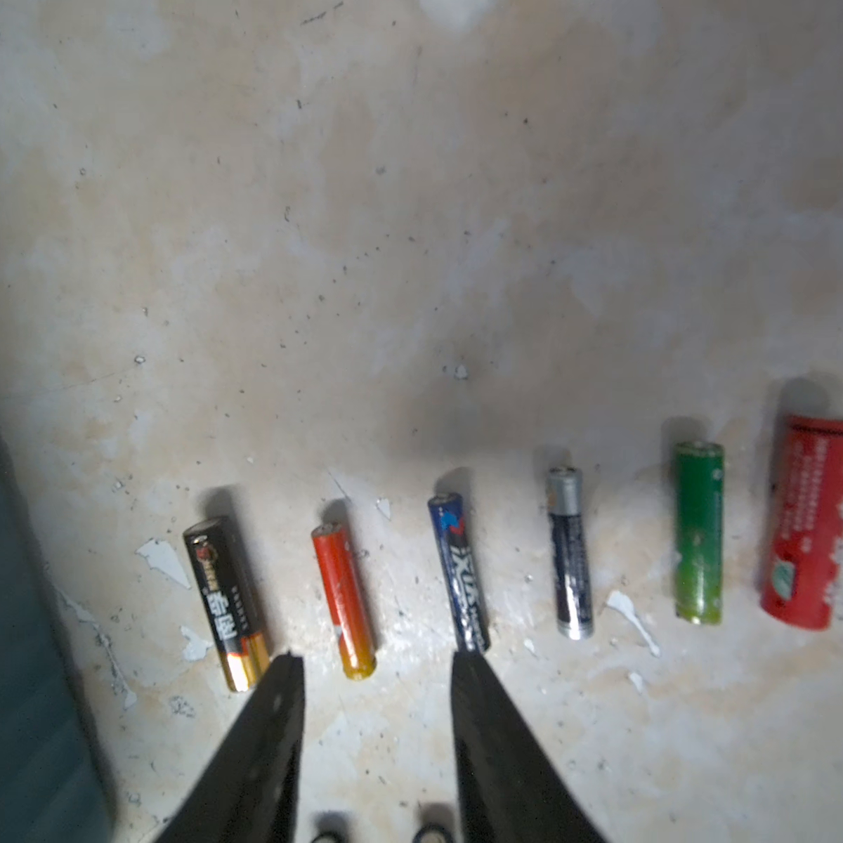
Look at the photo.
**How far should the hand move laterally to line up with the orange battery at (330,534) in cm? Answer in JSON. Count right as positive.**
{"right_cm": -1.2}

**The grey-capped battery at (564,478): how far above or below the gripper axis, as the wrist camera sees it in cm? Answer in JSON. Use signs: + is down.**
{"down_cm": -1.9}

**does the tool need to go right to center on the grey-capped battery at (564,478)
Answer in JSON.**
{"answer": true}

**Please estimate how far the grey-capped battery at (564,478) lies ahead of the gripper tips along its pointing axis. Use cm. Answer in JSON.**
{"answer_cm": 4.1}

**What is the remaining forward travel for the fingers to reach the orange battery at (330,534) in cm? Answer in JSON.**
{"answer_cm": 4.6}

